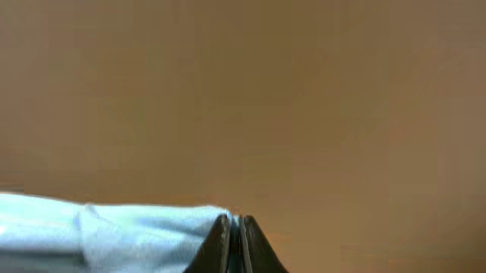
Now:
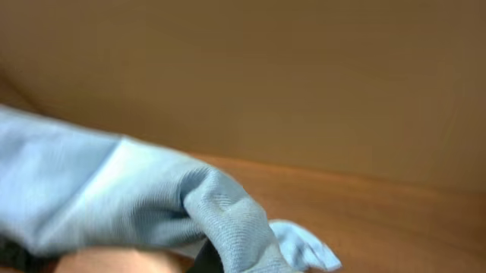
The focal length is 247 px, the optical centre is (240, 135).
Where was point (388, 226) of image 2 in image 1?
out of view
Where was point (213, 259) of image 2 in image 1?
on the gripper
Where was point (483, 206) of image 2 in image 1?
out of view
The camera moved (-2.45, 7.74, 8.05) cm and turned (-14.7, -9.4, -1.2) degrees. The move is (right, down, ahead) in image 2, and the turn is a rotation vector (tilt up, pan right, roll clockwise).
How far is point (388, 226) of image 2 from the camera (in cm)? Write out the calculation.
In image 1: out of view, so can't triangulate
Depth ~ 47.7 cm
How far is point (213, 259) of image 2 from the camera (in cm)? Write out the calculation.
In image 1: it moves with the camera, so can't triangulate
Depth ~ 6.0 cm
